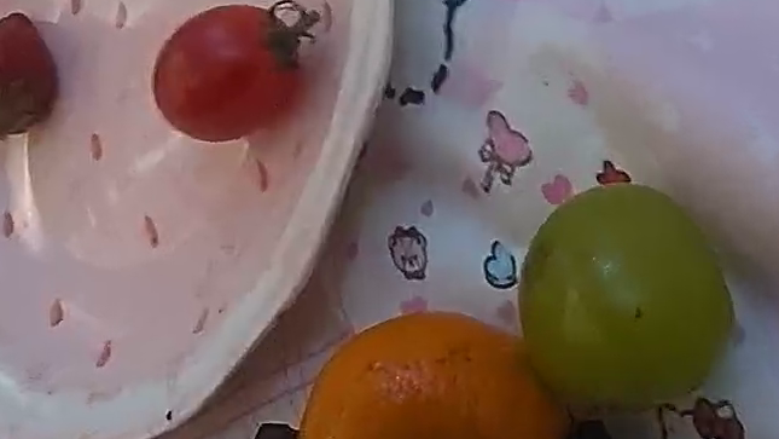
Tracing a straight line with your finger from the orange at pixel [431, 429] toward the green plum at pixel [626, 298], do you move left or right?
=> right
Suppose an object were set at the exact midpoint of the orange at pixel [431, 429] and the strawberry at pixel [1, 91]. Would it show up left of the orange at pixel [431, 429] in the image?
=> yes
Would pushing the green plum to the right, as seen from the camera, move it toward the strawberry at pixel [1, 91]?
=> no
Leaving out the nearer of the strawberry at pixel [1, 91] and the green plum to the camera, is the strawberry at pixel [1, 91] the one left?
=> yes
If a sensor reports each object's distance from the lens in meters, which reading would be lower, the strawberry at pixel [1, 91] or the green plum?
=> the green plum
